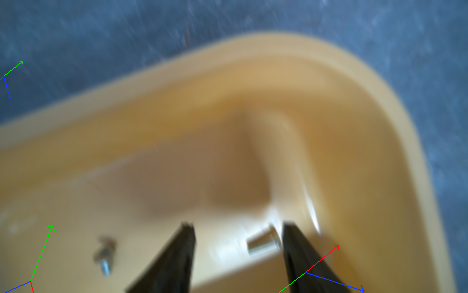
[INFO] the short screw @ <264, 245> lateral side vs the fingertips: right
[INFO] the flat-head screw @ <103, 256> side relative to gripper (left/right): left
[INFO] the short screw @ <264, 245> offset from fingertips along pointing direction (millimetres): 11
